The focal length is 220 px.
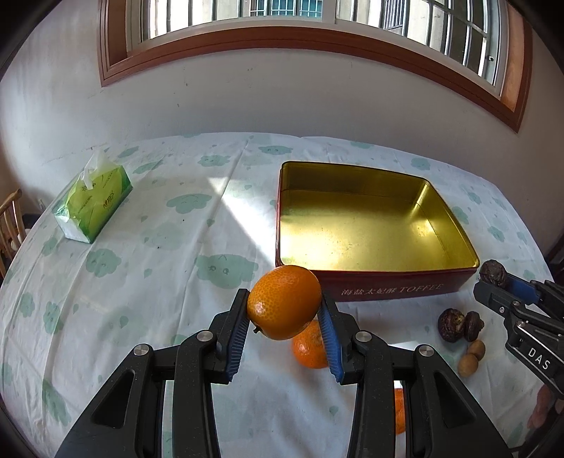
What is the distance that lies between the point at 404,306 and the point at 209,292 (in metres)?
0.200

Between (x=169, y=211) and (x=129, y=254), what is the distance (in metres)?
0.086

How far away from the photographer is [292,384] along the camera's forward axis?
0.147 metres

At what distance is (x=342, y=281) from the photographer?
0.170 m

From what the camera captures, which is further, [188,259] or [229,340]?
[188,259]

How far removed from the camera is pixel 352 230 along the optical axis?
266 millimetres

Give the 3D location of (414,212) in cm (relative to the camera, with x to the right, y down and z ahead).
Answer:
(20.9, -4.1, 30.1)

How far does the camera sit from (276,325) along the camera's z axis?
9.5 cm

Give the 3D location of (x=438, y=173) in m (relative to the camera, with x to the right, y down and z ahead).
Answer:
(0.373, -0.157, 0.410)

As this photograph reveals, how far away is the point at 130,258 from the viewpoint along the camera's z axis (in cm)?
22.0

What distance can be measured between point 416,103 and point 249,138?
0.492 metres

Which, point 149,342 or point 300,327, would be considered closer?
point 300,327

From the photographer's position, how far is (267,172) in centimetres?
35.1

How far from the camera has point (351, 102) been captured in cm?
49.0

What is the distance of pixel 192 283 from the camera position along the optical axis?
20.5cm

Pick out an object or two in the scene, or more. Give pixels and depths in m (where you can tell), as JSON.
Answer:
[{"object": "green tissue pack", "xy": [93, 203]}, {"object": "red tin", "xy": [388, 287], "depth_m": 0.180}, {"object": "wooden chair", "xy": [11, 226]}]

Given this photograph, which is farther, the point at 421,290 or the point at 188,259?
the point at 188,259

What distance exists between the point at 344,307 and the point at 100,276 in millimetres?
288
